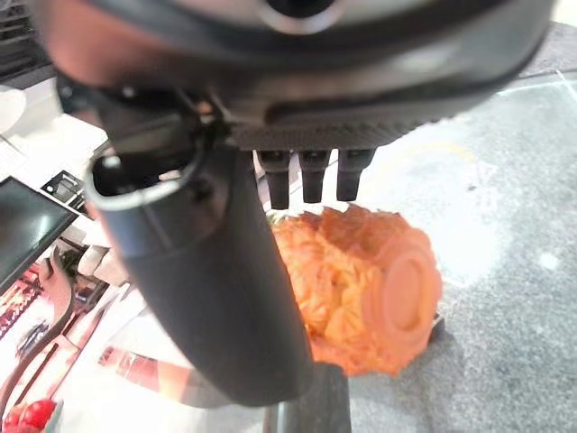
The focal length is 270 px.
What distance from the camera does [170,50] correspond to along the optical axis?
0.04 metres

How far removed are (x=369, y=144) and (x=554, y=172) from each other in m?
0.51

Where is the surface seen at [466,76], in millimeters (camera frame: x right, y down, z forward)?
(30, -24, 45)

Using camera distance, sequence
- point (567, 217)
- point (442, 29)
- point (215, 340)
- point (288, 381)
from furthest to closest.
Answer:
point (567, 217) > point (288, 381) > point (215, 340) > point (442, 29)

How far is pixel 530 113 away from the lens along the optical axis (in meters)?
0.50

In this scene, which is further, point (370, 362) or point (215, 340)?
point (370, 362)

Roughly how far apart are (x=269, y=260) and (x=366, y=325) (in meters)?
0.06

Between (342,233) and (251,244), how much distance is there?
56 millimetres

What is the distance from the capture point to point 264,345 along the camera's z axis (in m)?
0.07

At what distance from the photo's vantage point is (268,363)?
7.6 centimetres

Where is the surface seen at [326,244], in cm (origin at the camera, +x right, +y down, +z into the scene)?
(1.5, 0.8, 10.7)

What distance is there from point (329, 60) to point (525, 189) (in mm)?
529

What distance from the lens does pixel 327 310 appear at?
3.96 inches

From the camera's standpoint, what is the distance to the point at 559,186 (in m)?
0.39

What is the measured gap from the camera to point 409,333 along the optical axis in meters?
0.11

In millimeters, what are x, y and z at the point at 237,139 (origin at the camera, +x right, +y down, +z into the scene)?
(-11, -19, 61)

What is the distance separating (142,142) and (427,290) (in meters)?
0.12

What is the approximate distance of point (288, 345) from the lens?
0.257ft

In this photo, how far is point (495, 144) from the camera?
51.7 centimetres

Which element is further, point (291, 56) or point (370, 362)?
point (370, 362)

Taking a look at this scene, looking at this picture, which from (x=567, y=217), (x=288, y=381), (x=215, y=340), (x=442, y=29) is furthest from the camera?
(x=567, y=217)

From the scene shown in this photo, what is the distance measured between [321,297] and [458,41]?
0.271 feet
